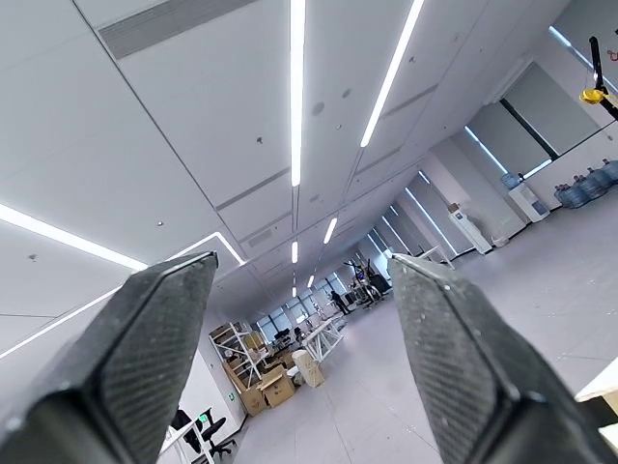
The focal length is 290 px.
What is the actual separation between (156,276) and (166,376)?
0.024 metres

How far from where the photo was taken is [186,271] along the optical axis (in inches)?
3.19

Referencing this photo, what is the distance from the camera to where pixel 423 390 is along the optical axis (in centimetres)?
7.6

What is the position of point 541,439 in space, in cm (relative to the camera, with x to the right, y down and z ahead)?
(3.6, 3.0, 4.5)

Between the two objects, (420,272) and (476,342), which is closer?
(476,342)

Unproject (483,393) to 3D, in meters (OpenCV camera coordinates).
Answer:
(0.032, 0.027, 0.053)

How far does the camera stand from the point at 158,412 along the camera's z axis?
0.066m

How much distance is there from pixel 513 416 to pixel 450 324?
0.019m

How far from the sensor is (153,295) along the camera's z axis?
2.58 inches

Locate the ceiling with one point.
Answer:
[192,116]

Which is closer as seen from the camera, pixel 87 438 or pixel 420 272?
pixel 87 438

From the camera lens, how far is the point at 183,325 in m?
0.078

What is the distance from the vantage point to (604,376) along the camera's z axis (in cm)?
38.5

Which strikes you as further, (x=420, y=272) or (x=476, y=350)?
(x=420, y=272)

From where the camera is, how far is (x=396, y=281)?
0.094 meters

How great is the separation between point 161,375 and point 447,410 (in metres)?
0.065

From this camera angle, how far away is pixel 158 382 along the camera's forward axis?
67 millimetres

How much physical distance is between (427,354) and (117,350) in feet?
0.225
